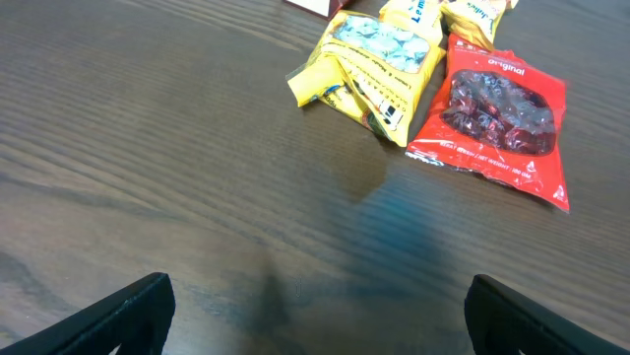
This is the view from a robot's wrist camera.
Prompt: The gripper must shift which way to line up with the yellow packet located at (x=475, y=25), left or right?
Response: Right.

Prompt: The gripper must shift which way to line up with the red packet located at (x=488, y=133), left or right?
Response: Right.

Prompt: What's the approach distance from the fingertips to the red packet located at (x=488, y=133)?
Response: 14.8 centimetres.

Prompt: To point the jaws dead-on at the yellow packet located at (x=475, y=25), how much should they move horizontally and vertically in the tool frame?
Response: 14.8 centimetres right, 7.0 centimetres up.

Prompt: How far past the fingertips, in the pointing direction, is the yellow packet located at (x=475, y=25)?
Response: 25.8 centimetres.

